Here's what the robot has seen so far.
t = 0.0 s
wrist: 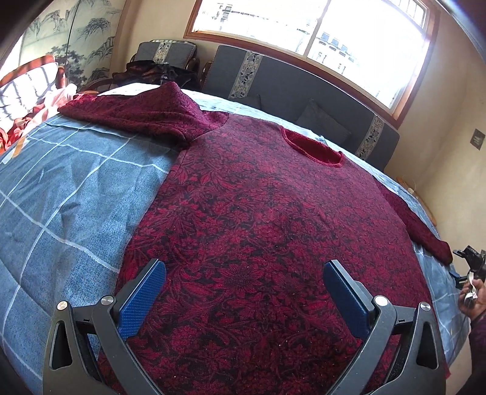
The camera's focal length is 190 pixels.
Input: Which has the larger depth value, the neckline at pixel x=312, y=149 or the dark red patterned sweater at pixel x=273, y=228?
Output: The neckline.
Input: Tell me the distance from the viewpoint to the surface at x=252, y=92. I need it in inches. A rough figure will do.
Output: About 45 inches.
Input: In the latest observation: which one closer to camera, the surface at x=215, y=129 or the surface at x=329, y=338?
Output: The surface at x=329, y=338.
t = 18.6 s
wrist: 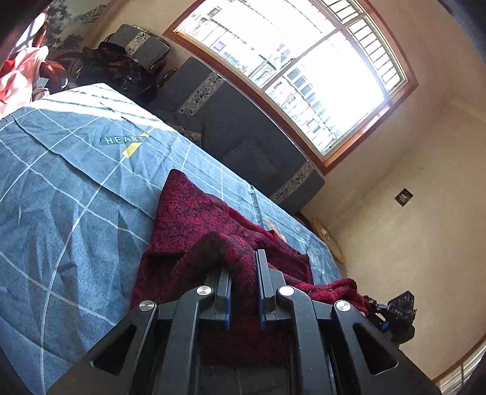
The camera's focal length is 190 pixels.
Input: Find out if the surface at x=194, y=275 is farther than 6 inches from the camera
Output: No.
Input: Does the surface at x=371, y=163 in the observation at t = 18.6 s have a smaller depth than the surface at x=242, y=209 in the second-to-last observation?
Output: No.
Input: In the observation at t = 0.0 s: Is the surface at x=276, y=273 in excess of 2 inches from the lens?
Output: Yes.
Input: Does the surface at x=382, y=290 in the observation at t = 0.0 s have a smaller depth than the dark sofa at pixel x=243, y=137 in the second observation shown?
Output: Yes.
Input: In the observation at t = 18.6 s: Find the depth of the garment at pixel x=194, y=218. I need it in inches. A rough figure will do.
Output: About 11 inches.
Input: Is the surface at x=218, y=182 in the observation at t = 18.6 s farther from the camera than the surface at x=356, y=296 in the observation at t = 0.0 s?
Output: Yes.
